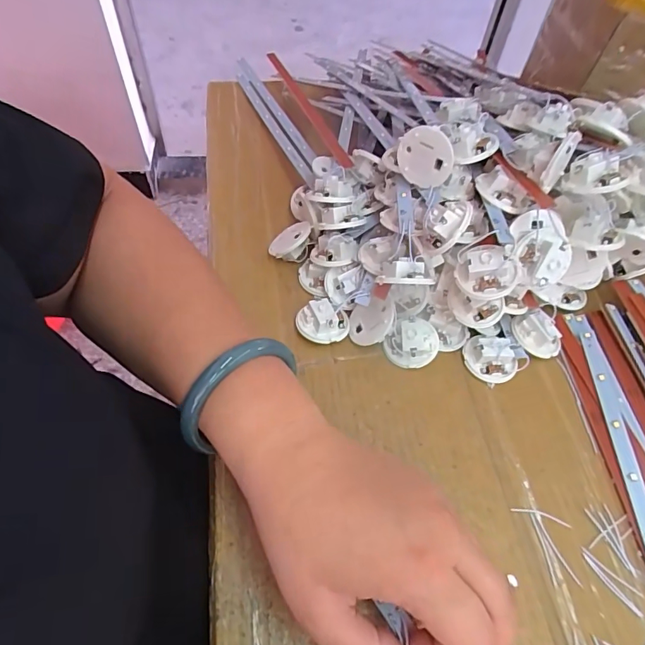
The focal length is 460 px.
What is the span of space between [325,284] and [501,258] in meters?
0.125

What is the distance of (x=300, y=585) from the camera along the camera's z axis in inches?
7.55

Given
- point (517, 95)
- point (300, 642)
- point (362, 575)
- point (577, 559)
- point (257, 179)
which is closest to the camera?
point (362, 575)

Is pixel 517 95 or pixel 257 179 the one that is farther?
pixel 257 179

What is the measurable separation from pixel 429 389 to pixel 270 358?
12.7 cm

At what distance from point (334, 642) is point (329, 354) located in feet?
0.573

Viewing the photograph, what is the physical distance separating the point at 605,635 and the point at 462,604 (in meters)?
0.124

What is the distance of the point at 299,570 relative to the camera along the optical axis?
19.0 centimetres

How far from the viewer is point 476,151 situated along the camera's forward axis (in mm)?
308

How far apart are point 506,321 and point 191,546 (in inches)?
10.18

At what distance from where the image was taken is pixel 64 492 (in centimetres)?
24.7

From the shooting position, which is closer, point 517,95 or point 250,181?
point 517,95

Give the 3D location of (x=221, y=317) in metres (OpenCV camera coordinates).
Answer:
(-0.057, -0.003, 0.258)

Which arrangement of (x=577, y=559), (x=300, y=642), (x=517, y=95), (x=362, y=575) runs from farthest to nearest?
(x=517, y=95)
(x=577, y=559)
(x=300, y=642)
(x=362, y=575)

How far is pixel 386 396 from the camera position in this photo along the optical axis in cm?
31.1

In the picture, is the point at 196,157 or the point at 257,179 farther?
the point at 196,157

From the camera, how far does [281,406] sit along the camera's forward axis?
221mm

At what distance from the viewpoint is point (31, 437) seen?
0.233 meters

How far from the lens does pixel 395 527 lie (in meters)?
0.186

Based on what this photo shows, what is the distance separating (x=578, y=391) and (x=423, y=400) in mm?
112

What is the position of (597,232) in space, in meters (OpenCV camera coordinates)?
(0.175, -0.057, 0.293)

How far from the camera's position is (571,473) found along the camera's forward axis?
0.292 meters

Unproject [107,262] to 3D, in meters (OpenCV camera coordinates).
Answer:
(-0.111, -0.031, 0.238)
